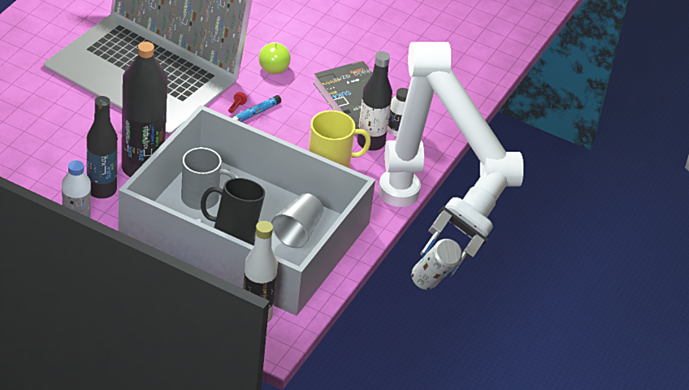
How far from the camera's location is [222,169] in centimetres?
376.8

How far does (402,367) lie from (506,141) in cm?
89.3

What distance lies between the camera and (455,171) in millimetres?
5091

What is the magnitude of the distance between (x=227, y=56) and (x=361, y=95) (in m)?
0.296

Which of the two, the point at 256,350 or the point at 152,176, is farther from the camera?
the point at 152,176

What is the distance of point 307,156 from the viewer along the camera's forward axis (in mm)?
3777

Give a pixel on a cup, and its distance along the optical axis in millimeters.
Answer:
(297, 221), 3693 millimeters

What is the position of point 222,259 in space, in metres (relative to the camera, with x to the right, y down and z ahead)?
(-0.232, 0.123, 3.627)

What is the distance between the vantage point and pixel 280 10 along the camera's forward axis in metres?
4.296

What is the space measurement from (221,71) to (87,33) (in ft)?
1.020

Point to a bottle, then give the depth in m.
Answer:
(143, 109), 3.723 m

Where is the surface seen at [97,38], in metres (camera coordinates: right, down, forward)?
(-0.536, -0.339, 4.146)

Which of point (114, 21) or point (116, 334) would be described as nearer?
point (116, 334)

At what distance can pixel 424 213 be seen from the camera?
4.961 m

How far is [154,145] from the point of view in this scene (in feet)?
12.461

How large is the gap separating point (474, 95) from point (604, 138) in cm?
118.5

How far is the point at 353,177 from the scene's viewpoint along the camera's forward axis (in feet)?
12.306

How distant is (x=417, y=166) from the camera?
3.799m

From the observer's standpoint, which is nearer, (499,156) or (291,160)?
(499,156)
